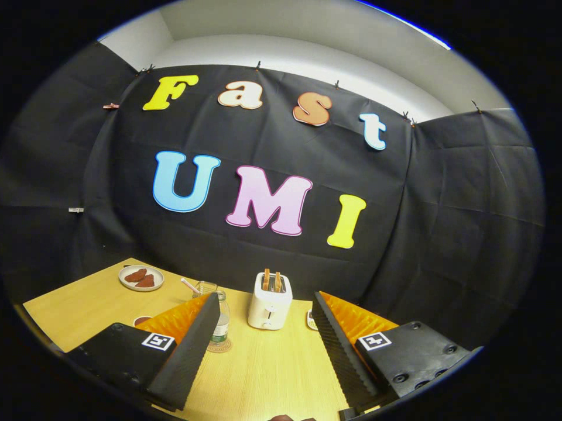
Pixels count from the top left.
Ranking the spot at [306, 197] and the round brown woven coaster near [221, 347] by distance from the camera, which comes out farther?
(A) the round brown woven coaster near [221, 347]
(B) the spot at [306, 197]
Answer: B
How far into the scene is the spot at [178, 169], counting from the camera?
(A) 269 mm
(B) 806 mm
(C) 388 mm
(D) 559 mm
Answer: B
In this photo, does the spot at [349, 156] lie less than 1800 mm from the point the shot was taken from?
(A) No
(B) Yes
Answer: B
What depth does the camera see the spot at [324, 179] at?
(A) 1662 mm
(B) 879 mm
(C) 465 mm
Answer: B
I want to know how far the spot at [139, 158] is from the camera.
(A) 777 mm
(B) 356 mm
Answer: A
